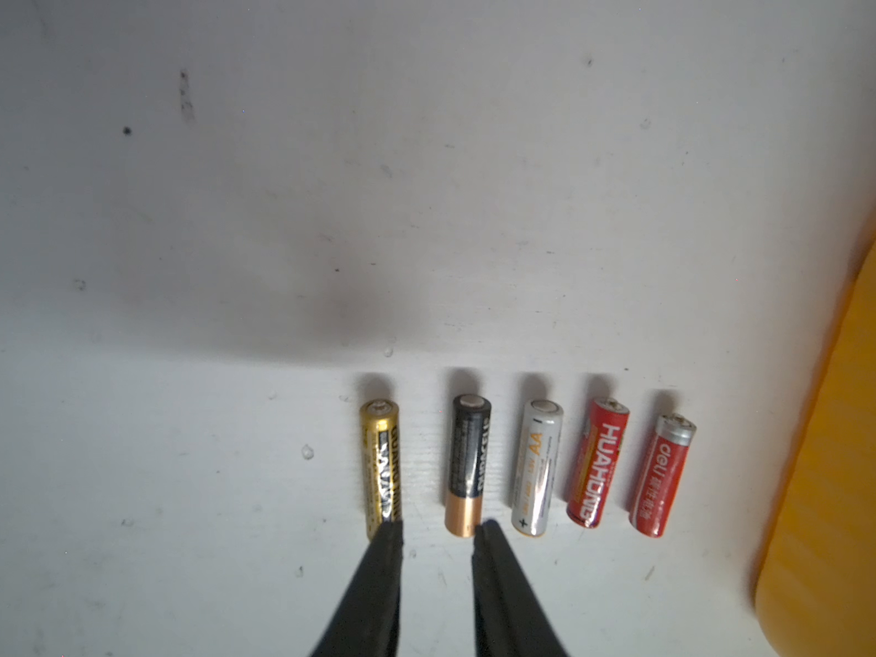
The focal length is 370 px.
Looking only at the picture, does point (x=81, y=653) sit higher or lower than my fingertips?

Lower.

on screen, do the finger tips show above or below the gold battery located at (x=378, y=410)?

Below.

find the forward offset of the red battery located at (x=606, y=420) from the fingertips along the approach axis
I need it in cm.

Around 5 centimeters.

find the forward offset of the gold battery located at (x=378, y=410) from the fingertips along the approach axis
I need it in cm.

Around 4 centimeters.

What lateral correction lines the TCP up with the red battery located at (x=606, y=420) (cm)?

Right: 6 centimeters.

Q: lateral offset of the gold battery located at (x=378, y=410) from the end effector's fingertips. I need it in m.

Left: 0.02 meters.

